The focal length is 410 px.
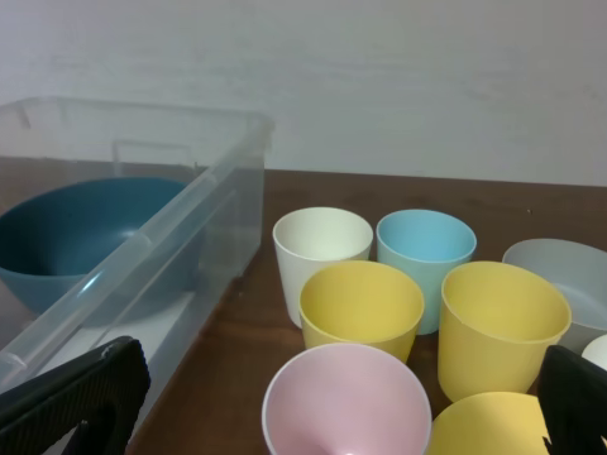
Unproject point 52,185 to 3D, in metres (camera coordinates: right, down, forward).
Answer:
(-0.272, -0.046, 0.467)

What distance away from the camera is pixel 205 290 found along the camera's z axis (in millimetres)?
319

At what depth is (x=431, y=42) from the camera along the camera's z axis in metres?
0.501

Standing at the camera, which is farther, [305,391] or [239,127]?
[239,127]

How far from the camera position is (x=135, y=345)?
9.5 cm

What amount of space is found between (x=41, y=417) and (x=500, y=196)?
574 millimetres

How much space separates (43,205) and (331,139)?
1.175 feet

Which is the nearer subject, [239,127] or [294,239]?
[294,239]

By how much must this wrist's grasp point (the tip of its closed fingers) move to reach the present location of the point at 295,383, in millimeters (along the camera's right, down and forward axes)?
(-11, 44, 113)

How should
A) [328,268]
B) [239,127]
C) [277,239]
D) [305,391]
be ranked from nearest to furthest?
[305,391]
[328,268]
[277,239]
[239,127]

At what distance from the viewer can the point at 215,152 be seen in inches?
16.71

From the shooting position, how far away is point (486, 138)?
1.815 feet

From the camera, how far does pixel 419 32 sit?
1.633ft

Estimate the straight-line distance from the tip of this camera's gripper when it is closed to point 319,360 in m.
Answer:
0.125

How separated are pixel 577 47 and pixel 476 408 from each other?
48.0 centimetres

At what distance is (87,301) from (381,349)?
0.468 ft

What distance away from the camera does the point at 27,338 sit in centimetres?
15.0

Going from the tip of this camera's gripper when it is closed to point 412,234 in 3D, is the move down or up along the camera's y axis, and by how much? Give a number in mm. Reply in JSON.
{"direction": "up", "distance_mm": 28}

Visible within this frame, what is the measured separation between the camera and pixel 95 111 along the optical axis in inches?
16.79

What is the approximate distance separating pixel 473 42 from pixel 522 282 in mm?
358

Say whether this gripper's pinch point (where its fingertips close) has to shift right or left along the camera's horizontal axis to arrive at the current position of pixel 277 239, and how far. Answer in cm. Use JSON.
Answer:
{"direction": "left", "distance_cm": 2.6}

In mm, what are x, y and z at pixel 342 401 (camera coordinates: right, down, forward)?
(22, 97, 228)

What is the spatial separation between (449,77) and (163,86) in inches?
15.24

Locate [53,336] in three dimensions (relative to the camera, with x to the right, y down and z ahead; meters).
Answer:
(-0.089, 0.039, 0.154)

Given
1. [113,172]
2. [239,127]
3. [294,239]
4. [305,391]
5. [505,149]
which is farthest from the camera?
[505,149]

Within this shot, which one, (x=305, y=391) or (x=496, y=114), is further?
(x=496, y=114)

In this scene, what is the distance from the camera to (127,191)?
1.354 feet
